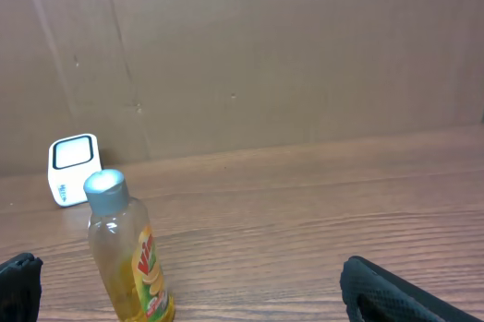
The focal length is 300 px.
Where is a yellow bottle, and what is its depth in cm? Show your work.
Pixel: (122, 244)
Edge pixels: (95, 261), (154, 243)
Size in pixels = sqrt((154 - 95)**2 + (261 - 243)**2) = 62 px
True size ~ 4.8 cm
Distance = focal length * true size / size in pixels = 300 * 4.8 / 62 = 23.2 cm
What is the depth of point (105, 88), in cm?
60.4
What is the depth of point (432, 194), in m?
0.40
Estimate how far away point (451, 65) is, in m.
0.54
